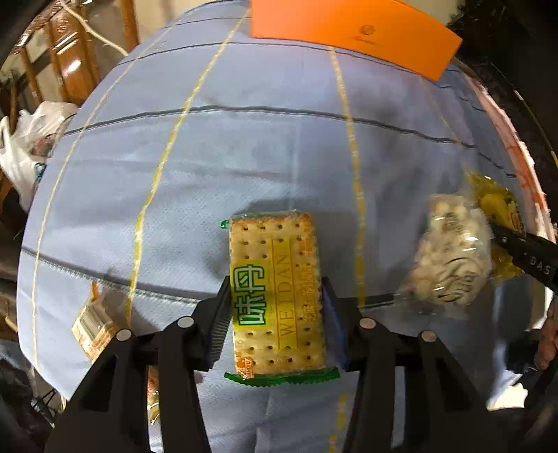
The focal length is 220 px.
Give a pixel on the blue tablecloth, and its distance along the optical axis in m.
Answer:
(244, 157), 0.165 m

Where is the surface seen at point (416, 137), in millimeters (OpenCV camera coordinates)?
(156, -103, 184)

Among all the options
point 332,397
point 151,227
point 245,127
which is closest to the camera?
point 332,397

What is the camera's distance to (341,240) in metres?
0.146

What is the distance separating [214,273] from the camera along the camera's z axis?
13.6cm

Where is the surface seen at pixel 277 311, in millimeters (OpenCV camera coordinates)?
(1, 41, 106)

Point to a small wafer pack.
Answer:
(92, 328)

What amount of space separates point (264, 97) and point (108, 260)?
21.3 centimetres

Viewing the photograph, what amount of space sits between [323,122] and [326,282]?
5.86 inches

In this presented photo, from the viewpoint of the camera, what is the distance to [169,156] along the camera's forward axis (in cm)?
16.4

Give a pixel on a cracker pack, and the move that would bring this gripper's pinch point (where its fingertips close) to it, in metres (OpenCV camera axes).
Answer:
(276, 296), offset (0.000, 0.000, -0.022)

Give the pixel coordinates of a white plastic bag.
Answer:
[24, 146]

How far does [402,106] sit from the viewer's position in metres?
0.202

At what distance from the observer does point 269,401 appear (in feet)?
0.366

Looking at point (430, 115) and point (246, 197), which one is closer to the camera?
point (246, 197)

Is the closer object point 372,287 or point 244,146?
point 372,287

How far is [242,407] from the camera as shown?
0.109 m

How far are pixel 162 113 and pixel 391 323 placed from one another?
28.8cm

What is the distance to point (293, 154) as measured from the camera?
0.549 ft

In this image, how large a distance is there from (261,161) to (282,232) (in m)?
0.073

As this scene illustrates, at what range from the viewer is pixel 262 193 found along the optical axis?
155 mm
